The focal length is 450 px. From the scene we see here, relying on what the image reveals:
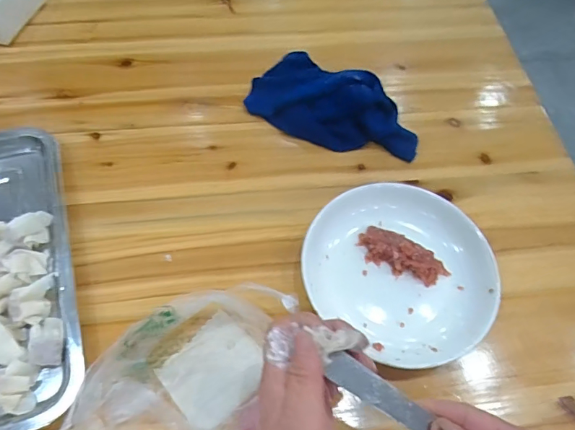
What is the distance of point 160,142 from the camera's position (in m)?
0.501

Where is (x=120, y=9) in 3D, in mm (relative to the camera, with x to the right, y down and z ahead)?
(-232, -285, 618)

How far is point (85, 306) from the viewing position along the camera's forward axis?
15.79 inches

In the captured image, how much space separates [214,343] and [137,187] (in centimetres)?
19.0

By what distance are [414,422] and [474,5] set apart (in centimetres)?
58.2

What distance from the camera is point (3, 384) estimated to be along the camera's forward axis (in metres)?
0.346

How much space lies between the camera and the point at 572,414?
0.378m

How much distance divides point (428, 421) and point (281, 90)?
1.245 feet

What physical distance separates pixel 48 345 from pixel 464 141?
0.475 m

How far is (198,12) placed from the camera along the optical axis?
2.049ft

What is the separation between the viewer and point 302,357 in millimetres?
276

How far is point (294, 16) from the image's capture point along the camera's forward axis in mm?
638

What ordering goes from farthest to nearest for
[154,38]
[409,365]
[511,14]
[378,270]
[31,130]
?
[511,14] > [154,38] > [31,130] > [378,270] > [409,365]

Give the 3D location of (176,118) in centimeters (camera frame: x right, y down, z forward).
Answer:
(-12.9, -11.2, 51.9)

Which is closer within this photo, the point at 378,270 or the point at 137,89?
the point at 378,270

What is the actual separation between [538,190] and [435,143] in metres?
0.122

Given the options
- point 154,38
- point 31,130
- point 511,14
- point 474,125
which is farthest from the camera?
point 511,14

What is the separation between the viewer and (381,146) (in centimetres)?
51.4

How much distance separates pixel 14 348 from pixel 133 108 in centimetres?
28.6

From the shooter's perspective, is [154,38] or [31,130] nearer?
[31,130]

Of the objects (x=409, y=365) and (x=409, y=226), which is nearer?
(x=409, y=365)

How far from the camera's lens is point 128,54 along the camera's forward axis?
57.6 centimetres

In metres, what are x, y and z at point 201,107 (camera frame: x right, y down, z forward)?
(-0.102, -0.127, 0.529)
